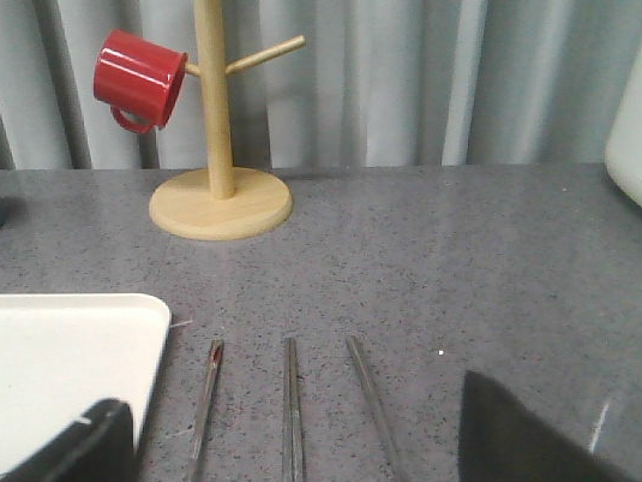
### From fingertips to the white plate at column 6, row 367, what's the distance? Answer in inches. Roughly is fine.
approximately 14in

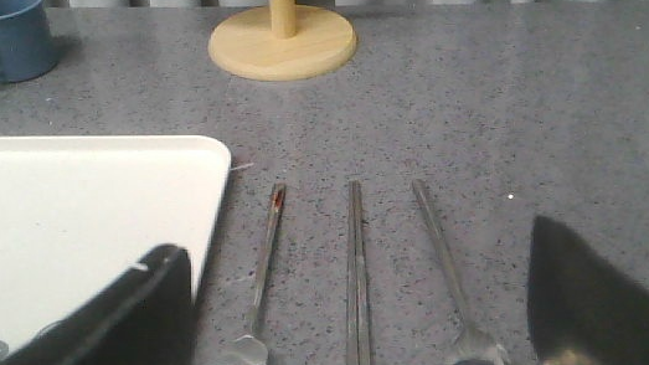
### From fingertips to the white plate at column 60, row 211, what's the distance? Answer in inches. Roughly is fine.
approximately 14in

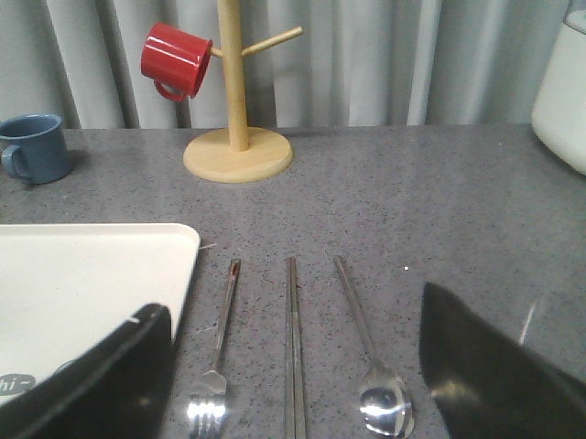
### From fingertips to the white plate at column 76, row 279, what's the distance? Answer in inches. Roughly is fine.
approximately 14in

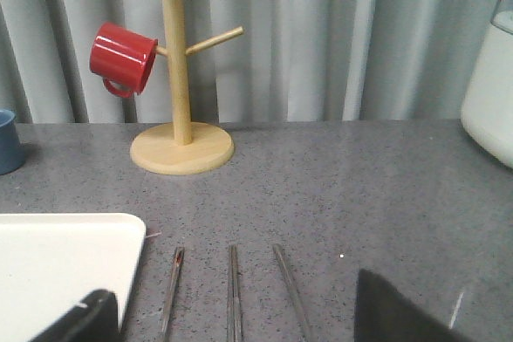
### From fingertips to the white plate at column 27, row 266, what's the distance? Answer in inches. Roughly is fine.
approximately 14in

